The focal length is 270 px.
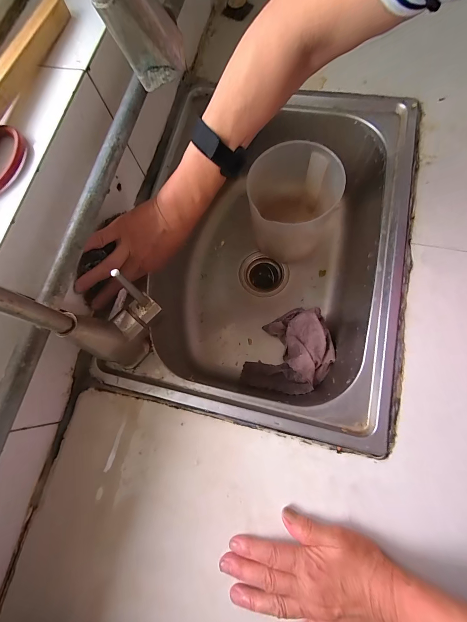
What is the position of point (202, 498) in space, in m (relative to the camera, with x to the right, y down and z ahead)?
(-0.038, 0.231, 0.333)

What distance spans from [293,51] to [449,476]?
46.4 centimetres

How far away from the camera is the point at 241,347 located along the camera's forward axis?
56.4 cm

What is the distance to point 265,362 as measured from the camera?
1.790 ft

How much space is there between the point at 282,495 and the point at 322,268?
1.422 ft

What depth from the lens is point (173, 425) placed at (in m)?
0.355

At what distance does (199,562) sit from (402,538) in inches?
9.29

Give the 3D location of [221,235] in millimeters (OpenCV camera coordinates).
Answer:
(-28, -183, 658)

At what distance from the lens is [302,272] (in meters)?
0.603

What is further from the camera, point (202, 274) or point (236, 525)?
point (202, 274)

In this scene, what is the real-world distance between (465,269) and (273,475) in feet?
1.255

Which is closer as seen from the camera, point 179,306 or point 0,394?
point 0,394

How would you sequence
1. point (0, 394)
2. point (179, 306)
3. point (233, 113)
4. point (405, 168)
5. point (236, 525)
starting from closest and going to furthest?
1. point (0, 394)
2. point (233, 113)
3. point (236, 525)
4. point (405, 168)
5. point (179, 306)

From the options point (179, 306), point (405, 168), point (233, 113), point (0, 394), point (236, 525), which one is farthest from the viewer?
point (179, 306)

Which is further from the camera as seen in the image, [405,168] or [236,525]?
[405,168]

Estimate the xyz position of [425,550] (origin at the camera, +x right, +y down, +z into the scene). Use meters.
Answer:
(0.213, 0.266, 0.300)

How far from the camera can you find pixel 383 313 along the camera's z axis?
0.365 meters

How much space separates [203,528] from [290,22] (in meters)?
0.511

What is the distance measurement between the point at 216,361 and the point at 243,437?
0.215m

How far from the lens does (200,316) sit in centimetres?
58.6

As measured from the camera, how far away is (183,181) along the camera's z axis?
31.5 cm

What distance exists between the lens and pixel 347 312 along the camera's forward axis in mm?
522

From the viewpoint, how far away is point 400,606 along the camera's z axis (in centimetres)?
25.1
